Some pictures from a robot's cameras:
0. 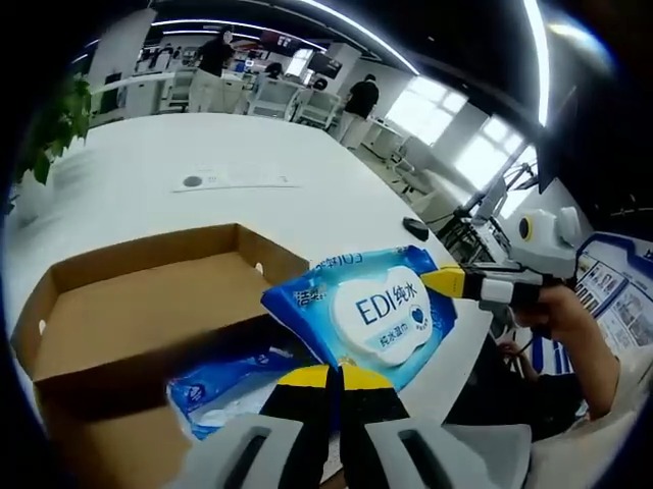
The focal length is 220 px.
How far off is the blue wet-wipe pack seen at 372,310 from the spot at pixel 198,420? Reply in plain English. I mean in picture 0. Between the spot at pixel 198,420 and the blue wet-wipe pack seen at 372,310, the distance is 16.4 cm.
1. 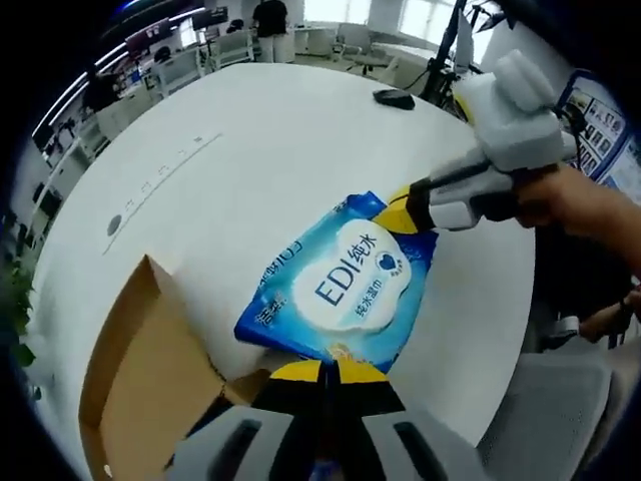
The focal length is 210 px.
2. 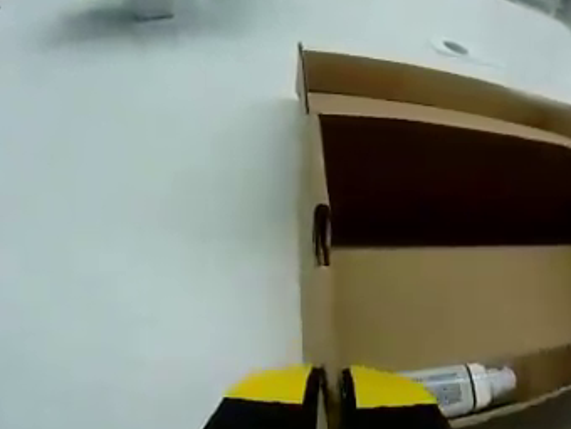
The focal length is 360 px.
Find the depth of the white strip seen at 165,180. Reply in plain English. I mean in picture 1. Relative to the camera, the white strip seen at 165,180 sits at a depth of 23.9 cm.
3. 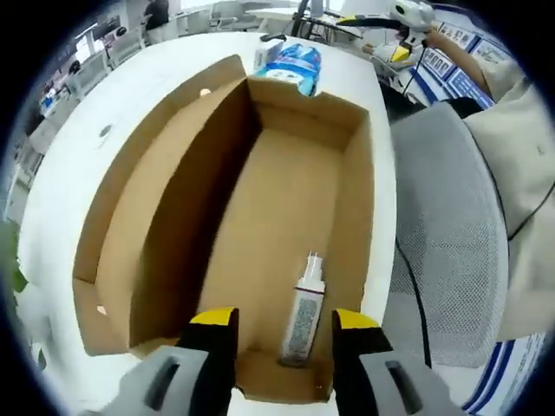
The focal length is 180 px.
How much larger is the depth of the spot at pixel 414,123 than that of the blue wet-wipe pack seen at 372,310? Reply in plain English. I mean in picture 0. From the viewpoint, the spot at pixel 414,123 is farther than the blue wet-wipe pack seen at 372,310 by approximately 356.4 cm.
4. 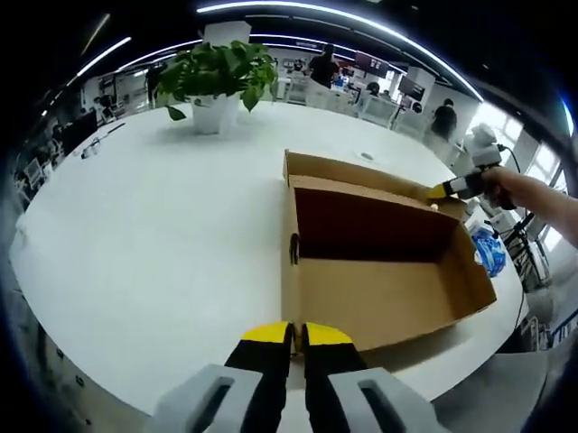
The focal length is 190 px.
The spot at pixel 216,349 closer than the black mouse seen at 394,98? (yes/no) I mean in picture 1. yes
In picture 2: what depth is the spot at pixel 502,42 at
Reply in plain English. The distance between the lens and the spot at pixel 502,42 is 53.4 cm.
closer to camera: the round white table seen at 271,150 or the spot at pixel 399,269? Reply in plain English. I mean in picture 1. Checking the round white table seen at 271,150 against the spot at pixel 399,269, the one with less depth is the spot at pixel 399,269.
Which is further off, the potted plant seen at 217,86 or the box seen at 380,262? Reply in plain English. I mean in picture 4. Given the potted plant seen at 217,86 and the box seen at 380,262, the farther one from the lens is the potted plant.
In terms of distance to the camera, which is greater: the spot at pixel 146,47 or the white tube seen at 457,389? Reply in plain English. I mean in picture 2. Of the two, the spot at pixel 146,47 and the white tube seen at 457,389, the farther is the spot at pixel 146,47.
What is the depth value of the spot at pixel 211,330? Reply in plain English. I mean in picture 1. The spot at pixel 211,330 sits 16.9 cm from the camera.
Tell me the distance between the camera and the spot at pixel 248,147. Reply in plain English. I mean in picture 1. The spot at pixel 248,147 lies at roughly 26.7 cm from the camera.
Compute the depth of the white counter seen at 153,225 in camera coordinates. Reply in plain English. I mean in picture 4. The white counter seen at 153,225 lies at roughly 23.2 cm from the camera.
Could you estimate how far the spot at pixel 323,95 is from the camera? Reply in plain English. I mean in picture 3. From the lens, the spot at pixel 323,95 is about 16.7 cm away.
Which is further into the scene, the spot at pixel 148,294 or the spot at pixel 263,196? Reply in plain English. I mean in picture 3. In terms of distance to the camera, between the spot at pixel 148,294 and the spot at pixel 263,196 the larger belongs to the spot at pixel 263,196.
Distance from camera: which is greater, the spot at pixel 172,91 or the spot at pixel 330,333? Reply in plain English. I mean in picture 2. Of the spot at pixel 172,91 and the spot at pixel 330,333, the one farther from the camera is the spot at pixel 172,91.
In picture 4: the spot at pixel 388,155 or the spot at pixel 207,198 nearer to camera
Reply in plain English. Between the spot at pixel 388,155 and the spot at pixel 207,198, the one more in the foreground is the spot at pixel 207,198.
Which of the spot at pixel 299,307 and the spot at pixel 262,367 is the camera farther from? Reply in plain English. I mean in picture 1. Ranking the spot at pixel 299,307 and the spot at pixel 262,367 by depth, the farther comes out as the spot at pixel 262,367.
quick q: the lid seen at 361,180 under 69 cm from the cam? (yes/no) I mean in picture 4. yes
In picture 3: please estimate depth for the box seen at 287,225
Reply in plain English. The camera sees the box seen at 287,225 at a depth of 20.6 cm.
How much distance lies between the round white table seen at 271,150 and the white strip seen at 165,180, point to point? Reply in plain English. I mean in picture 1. The white strip seen at 165,180 lies at a distance from the round white table seen at 271,150 of about 18.1 cm.
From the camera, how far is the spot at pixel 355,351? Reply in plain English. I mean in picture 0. From where the picture was taken, the spot at pixel 355,351 is about 12.5 cm away.
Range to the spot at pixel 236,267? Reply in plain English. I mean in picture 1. The photo places the spot at pixel 236,267 at a depth of 19.5 cm.
